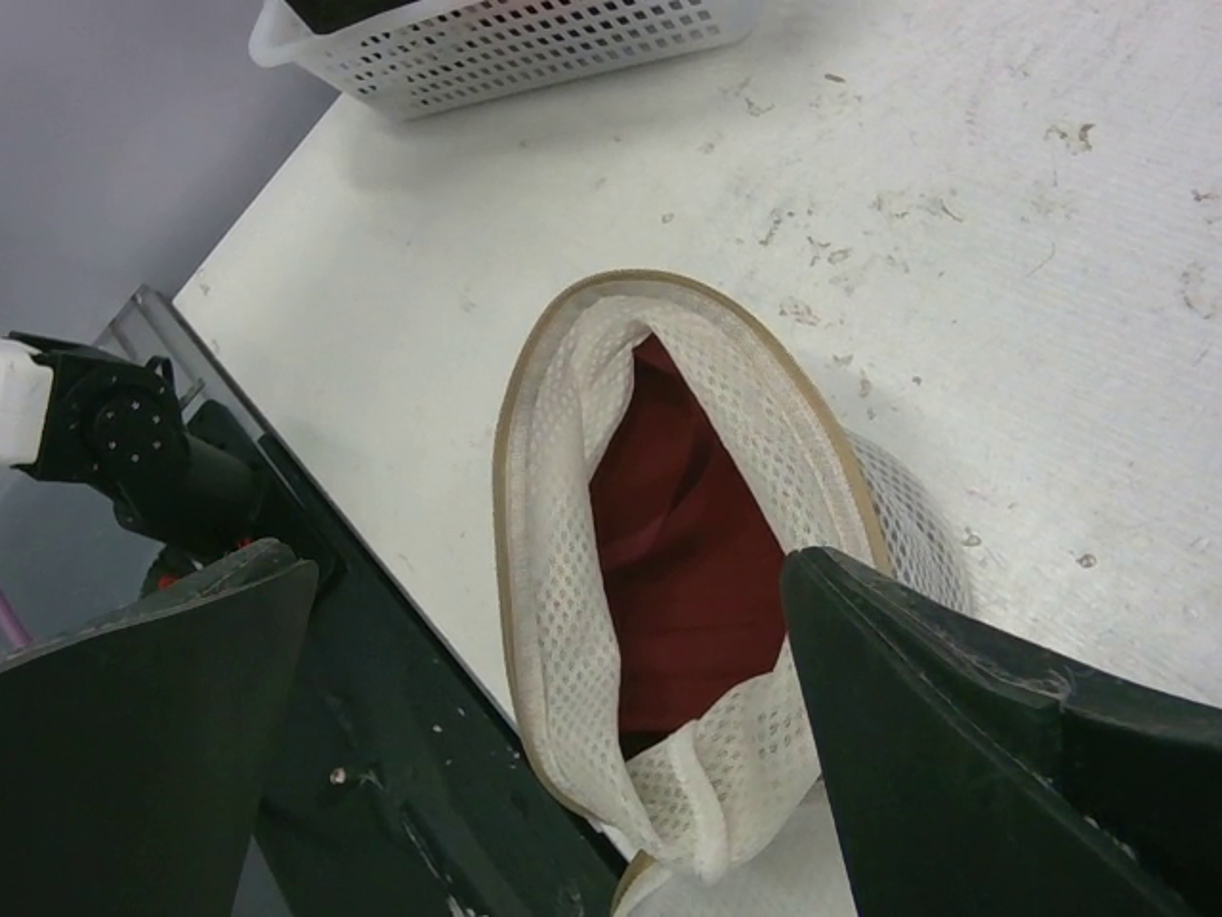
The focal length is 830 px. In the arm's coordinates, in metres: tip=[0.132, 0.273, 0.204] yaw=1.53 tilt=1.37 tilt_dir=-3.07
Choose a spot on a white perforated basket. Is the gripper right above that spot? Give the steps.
White perforated basket: at (443, 56)
Where the gripper would land: (757, 686)
Offset right in the picture ≈ -0.154 m
Offset up in the picture ≈ 0.395 m
Picture right, in the arm's axes = (cos(yaw), sin(yaw)) = (cos(1.53), sin(1.53)) = (0.041, 0.999)
Picture up, in the arm's axes = (-sin(yaw), cos(yaw)) = (-0.999, 0.041)
Move = offset right × picture right + offset up × picture up = -0.154 × (0.041, 0.999) + 0.395 × (-0.999, 0.041) = (-0.401, -0.138) m
New position = tip + move = (0.132, 0.273) + (-0.401, -0.138) = (-0.269, 0.135) m
Distance to move = √((-0.401)² + (-0.138)²) = 0.424 m
Lined up (within 0.02 m)? 0.424 ≥ 0.02, so no
